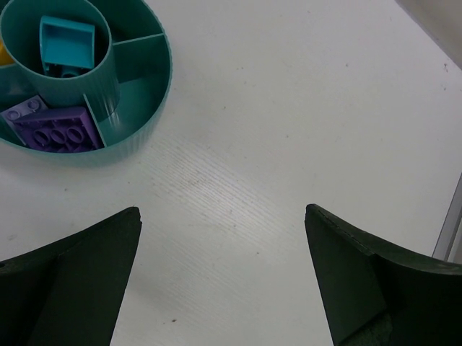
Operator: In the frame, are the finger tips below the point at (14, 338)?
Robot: No.
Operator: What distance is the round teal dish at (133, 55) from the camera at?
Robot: It's about 23.7 cm away.
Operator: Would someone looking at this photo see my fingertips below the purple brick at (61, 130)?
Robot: Yes.
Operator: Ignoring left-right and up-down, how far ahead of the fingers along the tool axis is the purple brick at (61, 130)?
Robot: 7.8 cm or so.
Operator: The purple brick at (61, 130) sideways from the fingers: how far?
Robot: I'd say 12.0 cm left.
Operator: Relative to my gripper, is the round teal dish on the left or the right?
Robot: I'd say left.
